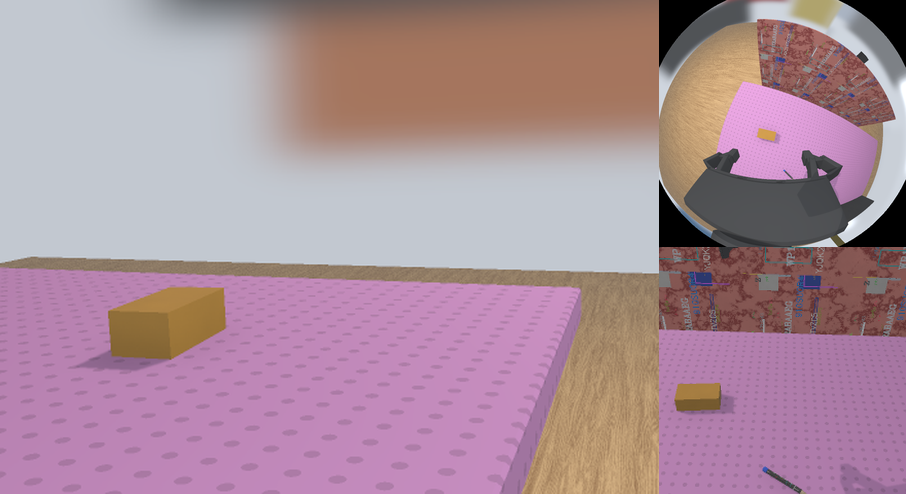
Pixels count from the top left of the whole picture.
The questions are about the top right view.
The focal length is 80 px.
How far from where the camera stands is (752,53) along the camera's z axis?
1297mm

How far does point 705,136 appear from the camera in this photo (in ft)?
3.13

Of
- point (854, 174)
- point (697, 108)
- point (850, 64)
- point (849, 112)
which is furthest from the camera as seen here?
point (697, 108)

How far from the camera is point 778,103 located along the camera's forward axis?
0.44 meters

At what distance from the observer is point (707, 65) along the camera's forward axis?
3.648ft

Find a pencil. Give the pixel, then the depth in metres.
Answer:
[788,174], 0.386 metres

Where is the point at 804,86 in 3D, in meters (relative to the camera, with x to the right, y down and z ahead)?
(0.205, -0.343, 0.706)

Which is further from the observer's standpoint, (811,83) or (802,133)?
(811,83)

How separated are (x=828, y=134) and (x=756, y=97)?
1.537 ft

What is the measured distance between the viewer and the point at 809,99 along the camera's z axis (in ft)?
2.92

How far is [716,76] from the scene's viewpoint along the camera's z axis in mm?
1118

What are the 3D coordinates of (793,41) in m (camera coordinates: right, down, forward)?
(0.059, -0.464, 0.314)

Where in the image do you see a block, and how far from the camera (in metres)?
[766, 134], 0.381 metres

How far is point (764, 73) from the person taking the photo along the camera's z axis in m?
0.68

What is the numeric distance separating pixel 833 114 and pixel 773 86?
2.201 feet

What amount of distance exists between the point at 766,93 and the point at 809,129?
31.0 cm

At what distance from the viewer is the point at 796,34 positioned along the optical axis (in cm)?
26.2

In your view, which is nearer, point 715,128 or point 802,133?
point 802,133

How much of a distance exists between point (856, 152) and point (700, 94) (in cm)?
240.5
